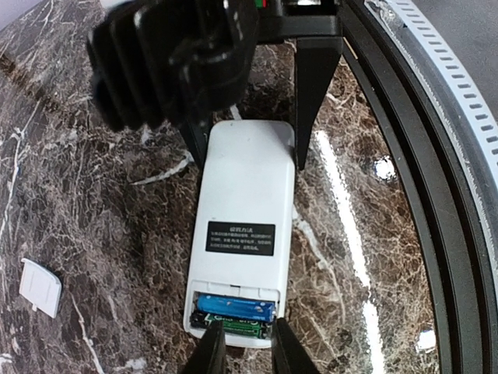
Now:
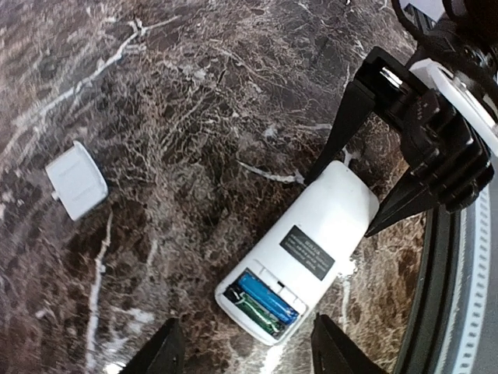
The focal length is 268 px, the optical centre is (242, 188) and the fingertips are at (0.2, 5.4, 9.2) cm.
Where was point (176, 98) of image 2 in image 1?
[65, 169]
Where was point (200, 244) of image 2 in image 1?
[140, 277]
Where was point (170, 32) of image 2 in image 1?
[40, 118]
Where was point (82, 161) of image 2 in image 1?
[35, 270]
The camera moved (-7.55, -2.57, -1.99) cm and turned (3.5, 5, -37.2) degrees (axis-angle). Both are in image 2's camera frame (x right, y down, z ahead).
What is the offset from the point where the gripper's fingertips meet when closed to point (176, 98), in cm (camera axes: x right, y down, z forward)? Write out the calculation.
Match in image 1: (65, 169)
Lens distortion: too large to triangulate
Estimated depth ≈ 20.4 cm
Right of the camera ≈ -5.4 cm
Down from the camera ≈ -7.2 cm
Offset = (right, down, depth) − fingertips = (-5.4, -7.2, 20.4) − (0.2, 5.4, 9.2) = (-5.6, -12.6, 11.2) cm
Would closing now pinch that exact spot? no
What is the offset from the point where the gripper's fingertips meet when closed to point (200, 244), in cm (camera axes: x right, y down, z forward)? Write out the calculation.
Match in image 1: (140, 277)
Lens distortion: too large to triangulate
Estimated depth ≈ 16.8 cm
Right of the camera = (x − centre x) × depth / focal length = (200 − 242) × 16.8 / 268 = -2.6 cm
Down from the camera = (y − centre y) × depth / focal length = (244 − 188) × 16.8 / 268 = 3.5 cm
Offset = (right, down, depth) − fingertips = (-2.6, 3.5, 16.8) − (0.2, 5.4, 9.2) = (-2.8, -1.9, 7.6) cm
Would closing now pinch that exact spot? no
